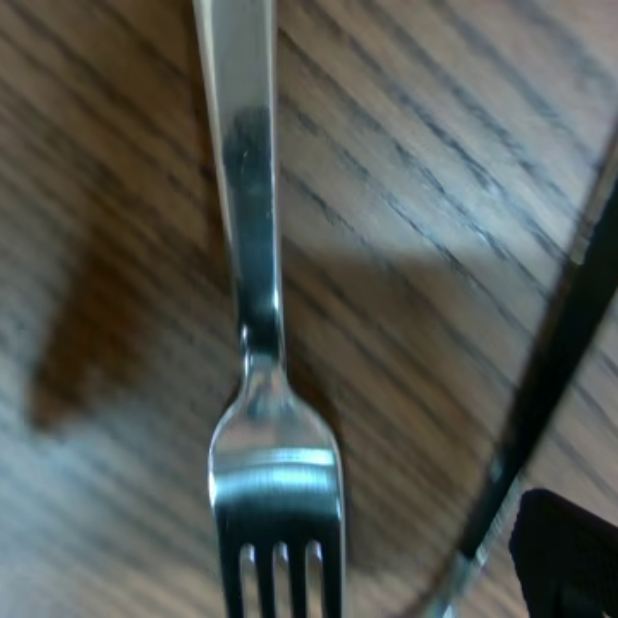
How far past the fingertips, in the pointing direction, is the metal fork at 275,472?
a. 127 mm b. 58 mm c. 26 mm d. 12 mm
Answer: d
